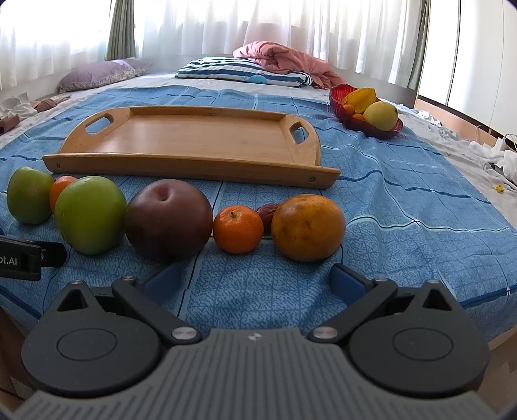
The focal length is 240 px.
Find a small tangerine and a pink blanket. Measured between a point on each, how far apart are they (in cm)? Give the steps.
Small tangerine: at (237, 228), depth ~ 16.0 cm
Pink blanket: at (284, 61), depth ~ 106.1 cm
Difference across the image ~ 76.1 cm
Depth difference = 106.1 - 16.0 = 90.1 cm
Straight-line distance = sqrt(difference across the image**2 + depth difference**2) = sqrt(76.1**2 + 90.1**2) = 117.9 cm
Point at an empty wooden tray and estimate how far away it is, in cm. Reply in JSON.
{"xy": [194, 136], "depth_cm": 34.6}
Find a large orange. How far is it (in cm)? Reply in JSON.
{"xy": [309, 227], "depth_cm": 14.7}
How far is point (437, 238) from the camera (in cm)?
19.7
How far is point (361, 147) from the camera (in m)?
0.39
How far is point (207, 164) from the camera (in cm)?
24.3
